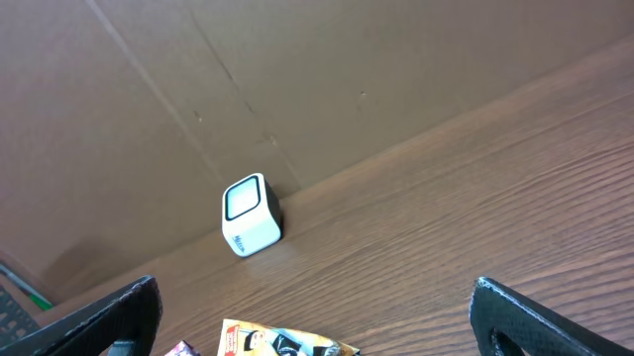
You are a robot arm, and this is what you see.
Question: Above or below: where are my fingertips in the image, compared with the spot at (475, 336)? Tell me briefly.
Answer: The fingertips appear above the spot at (475, 336) in the image.

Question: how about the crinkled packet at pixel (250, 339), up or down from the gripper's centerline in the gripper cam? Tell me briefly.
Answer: Should be down.

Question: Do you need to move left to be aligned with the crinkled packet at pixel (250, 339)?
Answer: yes

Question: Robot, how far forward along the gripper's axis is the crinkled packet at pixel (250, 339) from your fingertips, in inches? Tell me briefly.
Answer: Roughly 4.9 inches ahead of the tips.

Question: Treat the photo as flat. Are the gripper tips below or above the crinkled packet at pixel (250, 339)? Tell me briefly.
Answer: The gripper tips appear above the crinkled packet at pixel (250, 339) in the photo.

